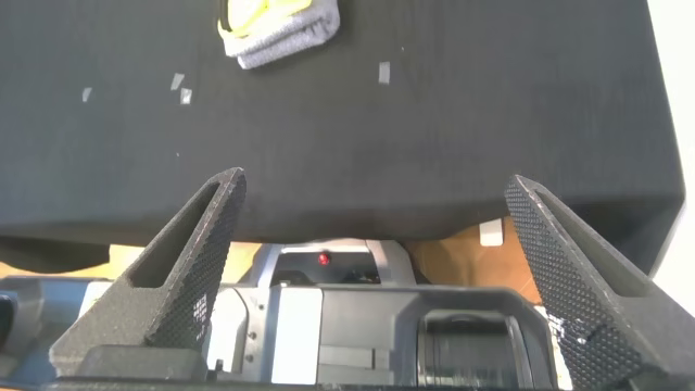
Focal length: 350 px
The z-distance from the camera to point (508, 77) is 40.9 centimetres.
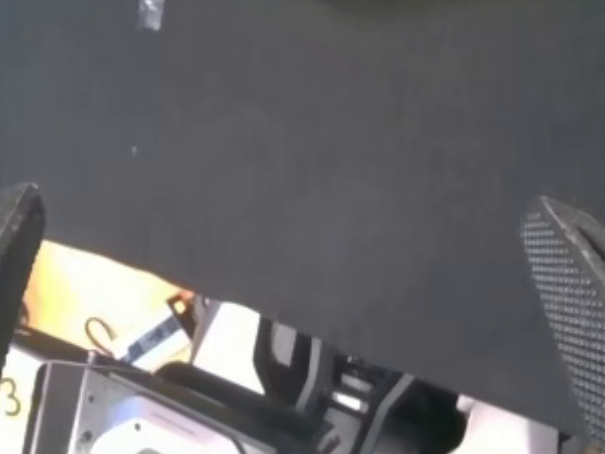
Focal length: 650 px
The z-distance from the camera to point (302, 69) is 40.1 centimetres.
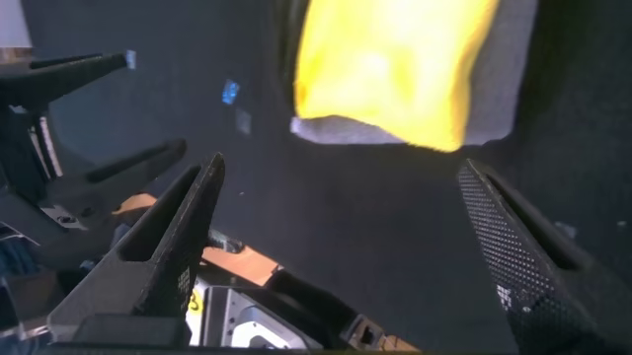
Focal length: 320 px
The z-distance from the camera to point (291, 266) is 41.1 centimetres.
